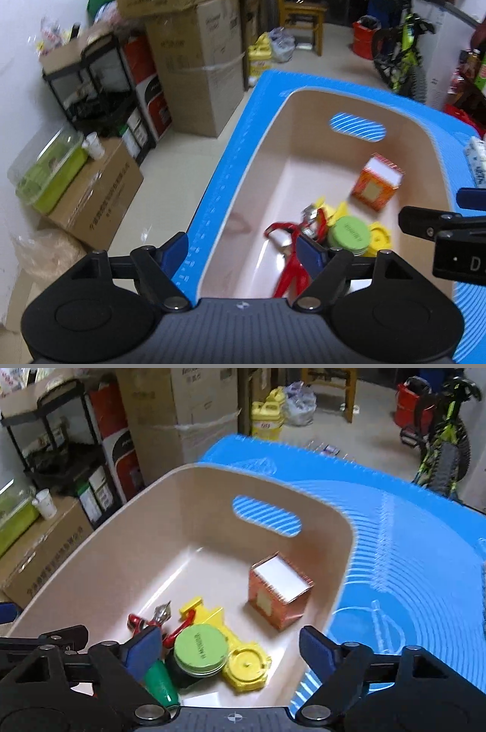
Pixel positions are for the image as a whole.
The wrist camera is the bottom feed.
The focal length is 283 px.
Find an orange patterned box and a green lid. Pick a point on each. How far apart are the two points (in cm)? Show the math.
Orange patterned box: at (280, 593), depth ≈ 25.6 cm
Green lid: at (201, 649), depth ≈ 23.9 cm
Offset in the image plane ≈ 8.6 cm
Depth offset = 25.6 - 23.9 = 1.7 cm
Straight-line distance = √(offset in the image plane² + depth offset²) = √(8.6² + 1.7²) = 8.8 cm
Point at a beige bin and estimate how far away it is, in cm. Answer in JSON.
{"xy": [115, 571], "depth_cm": 26.8}
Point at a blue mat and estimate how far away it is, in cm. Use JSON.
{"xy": [407, 543], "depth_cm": 36.8}
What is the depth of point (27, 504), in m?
0.711
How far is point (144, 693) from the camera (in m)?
0.064
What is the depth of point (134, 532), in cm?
27.1
